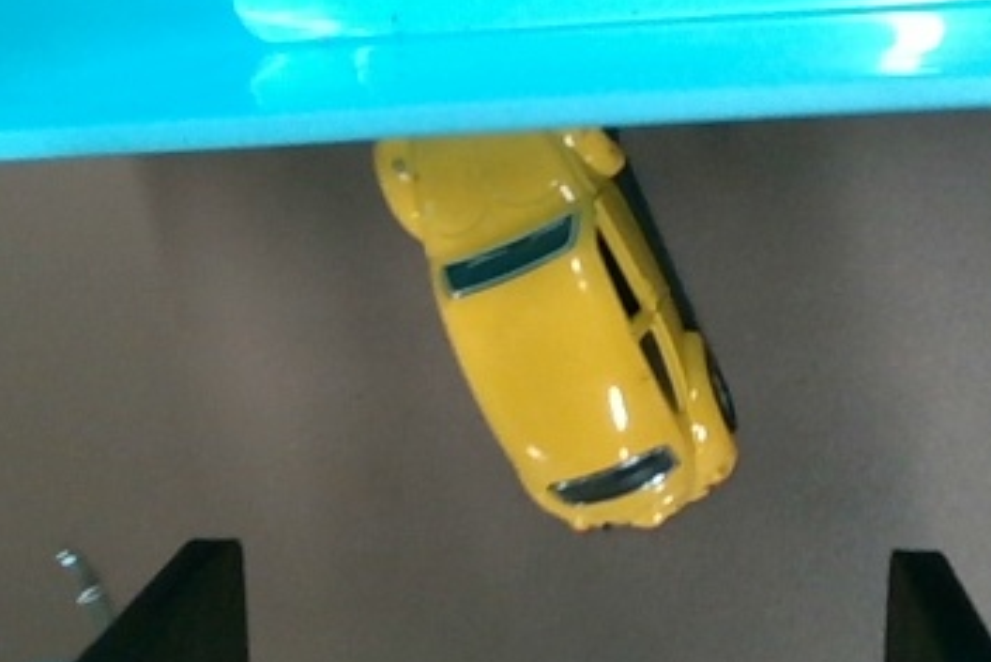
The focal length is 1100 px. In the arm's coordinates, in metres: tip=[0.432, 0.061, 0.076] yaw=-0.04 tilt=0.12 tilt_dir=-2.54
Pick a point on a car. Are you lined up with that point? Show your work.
Car: pixel (586, 361)
Where the gripper would land: (610, 467)
Error right in the picture ≈ -0.004 m
Error up in the picture ≈ 0.023 m
Picture right, in the arm's axes = (cos(yaw), sin(yaw)) = (cos(-0.04), sin(-0.04)) = (0.999, -0.040)
Picture up, in the arm's axes = (-sin(yaw), cos(yaw)) = (0.040, 0.999)
Move = error right · picture right + error up · picture up = -0.004 · (0.999, -0.040) + 0.023 · (0.040, 0.999) = (-0.003, 0.023) m
Target = tip + move = (0.432, 0.061) + (-0.003, 0.023) = (0.429, 0.084) m
Length of the move = √((-0.003)² + 0.023²) = 0.023 m
Lined up (within 0.02 m)? 0.023 ≥ 0.02, so no
